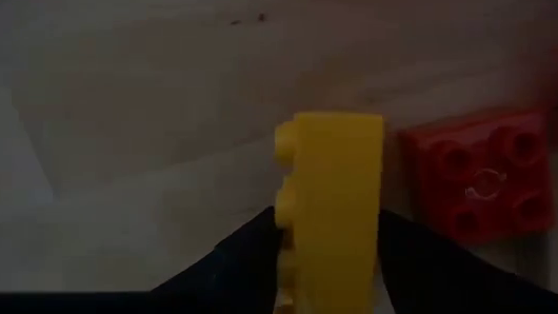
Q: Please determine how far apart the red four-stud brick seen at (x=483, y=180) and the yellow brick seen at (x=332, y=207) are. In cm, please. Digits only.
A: 4.1
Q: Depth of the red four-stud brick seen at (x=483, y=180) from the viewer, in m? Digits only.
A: 0.085
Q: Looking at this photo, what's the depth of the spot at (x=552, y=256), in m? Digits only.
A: 0.094
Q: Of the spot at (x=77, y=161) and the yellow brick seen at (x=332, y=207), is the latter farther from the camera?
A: No.
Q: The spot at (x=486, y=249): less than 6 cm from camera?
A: No.
